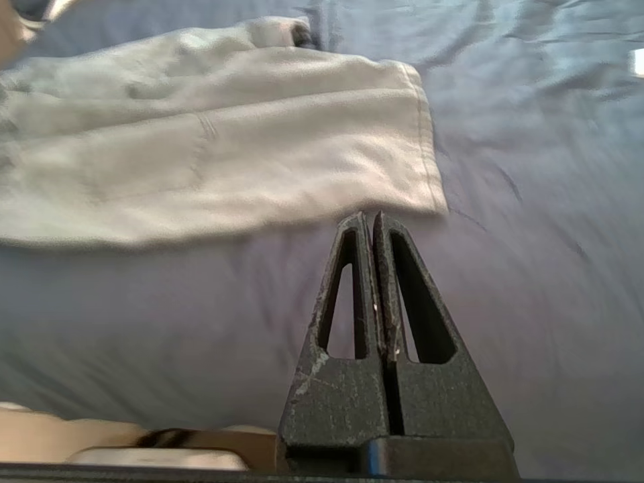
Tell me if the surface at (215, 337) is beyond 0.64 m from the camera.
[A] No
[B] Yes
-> A
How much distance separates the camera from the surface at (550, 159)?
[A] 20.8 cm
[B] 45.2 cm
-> B
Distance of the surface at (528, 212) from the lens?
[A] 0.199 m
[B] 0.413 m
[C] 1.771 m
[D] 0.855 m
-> B
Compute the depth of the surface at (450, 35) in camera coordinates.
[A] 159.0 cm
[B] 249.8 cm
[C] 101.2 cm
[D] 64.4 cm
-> D
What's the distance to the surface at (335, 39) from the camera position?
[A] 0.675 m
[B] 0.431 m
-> A
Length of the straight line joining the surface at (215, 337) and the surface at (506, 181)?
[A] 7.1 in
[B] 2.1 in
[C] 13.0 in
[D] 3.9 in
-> C
